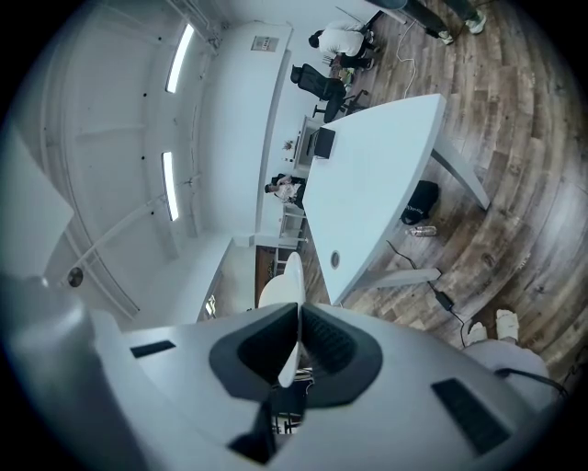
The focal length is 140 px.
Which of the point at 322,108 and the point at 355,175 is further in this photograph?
the point at 322,108

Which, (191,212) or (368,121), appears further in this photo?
(191,212)

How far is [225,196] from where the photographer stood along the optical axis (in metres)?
2.904

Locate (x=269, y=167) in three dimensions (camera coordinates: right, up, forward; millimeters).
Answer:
(-588, 1407, 2754)

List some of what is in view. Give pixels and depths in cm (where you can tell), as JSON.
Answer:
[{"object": "table", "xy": [367, 199], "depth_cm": 32.0}, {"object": "plate", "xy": [290, 287]}]

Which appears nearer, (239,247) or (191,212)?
(191,212)

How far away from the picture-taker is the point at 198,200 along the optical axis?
281.9 cm

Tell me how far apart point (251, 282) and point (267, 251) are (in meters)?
1.247

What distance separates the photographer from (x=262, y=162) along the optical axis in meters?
2.647

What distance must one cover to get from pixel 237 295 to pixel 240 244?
192.8cm

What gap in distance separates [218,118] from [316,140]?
9.582 feet

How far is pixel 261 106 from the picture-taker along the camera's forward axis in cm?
205.3

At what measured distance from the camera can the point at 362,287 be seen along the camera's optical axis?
0.450 meters

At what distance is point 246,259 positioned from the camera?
12.095ft

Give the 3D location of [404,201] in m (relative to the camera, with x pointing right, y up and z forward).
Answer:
(0.204, 0.062, 0.224)

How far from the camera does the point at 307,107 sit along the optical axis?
212.9cm

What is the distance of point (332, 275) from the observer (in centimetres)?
45.6

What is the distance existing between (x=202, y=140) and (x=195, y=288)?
295.2cm
